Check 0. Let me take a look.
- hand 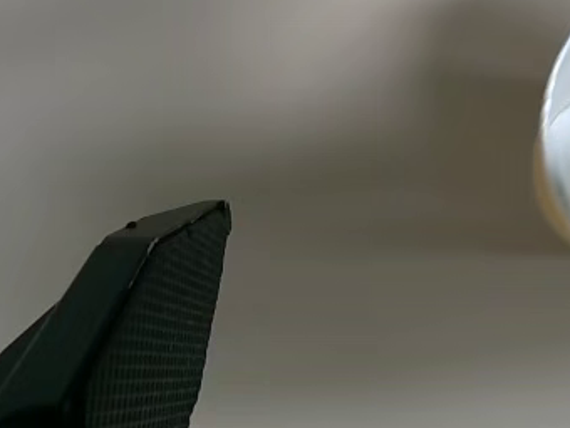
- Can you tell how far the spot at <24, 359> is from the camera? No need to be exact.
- 65 mm.
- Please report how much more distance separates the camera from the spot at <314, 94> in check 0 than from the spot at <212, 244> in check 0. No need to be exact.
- 129 mm.
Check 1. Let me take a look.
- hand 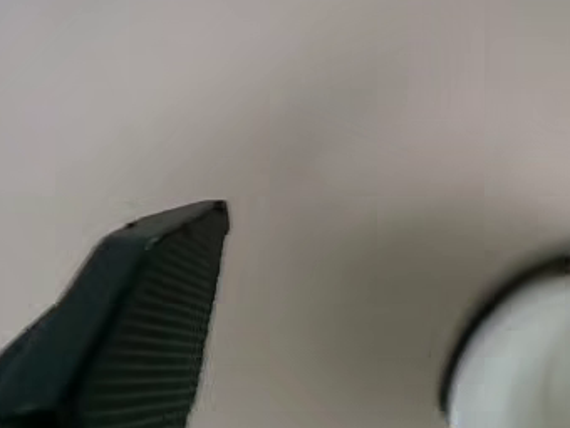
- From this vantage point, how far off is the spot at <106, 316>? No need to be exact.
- 68 mm.
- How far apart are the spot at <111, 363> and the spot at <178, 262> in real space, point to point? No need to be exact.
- 19 mm.
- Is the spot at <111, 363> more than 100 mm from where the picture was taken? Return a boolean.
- False
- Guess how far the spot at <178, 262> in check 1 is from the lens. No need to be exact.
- 84 mm.
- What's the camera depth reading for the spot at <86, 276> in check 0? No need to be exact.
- 74 mm.
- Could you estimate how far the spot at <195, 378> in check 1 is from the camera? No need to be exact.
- 92 mm.
